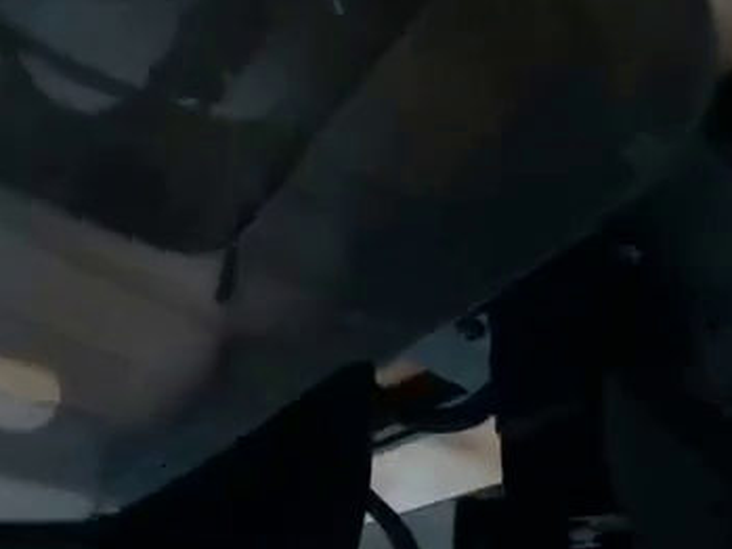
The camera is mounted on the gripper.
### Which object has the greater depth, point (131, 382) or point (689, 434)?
Point (131, 382)

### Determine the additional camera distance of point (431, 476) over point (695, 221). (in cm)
About 16.5 centimetres

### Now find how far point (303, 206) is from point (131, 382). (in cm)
About 13.3 centimetres

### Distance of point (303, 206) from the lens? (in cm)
About 19.7 centimetres

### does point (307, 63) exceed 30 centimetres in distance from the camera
No

